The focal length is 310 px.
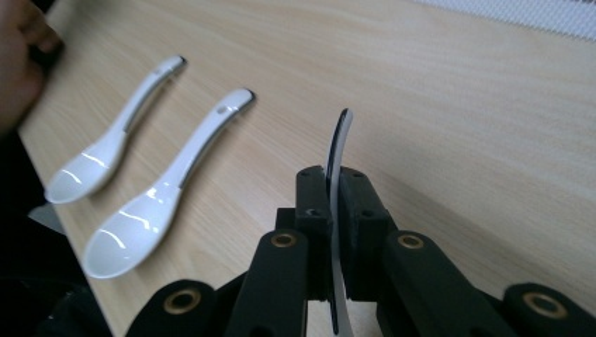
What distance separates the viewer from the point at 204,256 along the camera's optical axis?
16.4 centimetres

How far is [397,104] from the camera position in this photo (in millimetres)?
141

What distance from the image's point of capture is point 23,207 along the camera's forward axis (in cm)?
35.9

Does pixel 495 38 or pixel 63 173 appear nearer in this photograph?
pixel 495 38

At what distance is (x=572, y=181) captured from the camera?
0.103 m

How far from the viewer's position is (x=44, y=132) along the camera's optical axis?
0.980ft

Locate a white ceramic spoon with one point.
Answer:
[340, 141]

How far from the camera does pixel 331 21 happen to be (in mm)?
175

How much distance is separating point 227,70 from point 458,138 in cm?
14.7

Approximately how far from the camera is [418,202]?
124 mm

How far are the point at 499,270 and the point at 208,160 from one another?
5.99 inches

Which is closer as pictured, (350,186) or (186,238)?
(350,186)

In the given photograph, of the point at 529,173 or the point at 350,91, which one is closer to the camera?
the point at 529,173

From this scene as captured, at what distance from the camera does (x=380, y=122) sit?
142 millimetres

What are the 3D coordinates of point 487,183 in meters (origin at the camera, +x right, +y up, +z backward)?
(0.071, -0.006, -0.115)

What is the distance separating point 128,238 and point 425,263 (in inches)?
6.54

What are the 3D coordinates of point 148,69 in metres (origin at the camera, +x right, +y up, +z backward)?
(-0.122, 0.081, -0.249)

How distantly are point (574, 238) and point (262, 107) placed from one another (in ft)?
0.486
